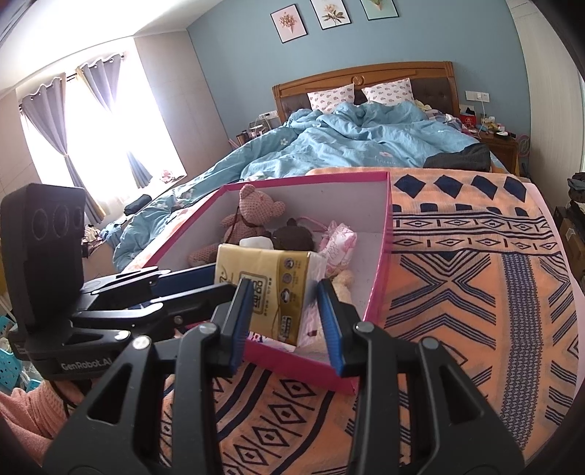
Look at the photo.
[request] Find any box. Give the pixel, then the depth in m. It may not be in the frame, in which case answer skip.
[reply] (382,255), 0.17 m
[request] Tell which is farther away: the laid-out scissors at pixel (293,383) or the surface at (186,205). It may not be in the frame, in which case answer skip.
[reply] skip
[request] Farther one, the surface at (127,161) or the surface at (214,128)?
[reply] surface at (214,128)
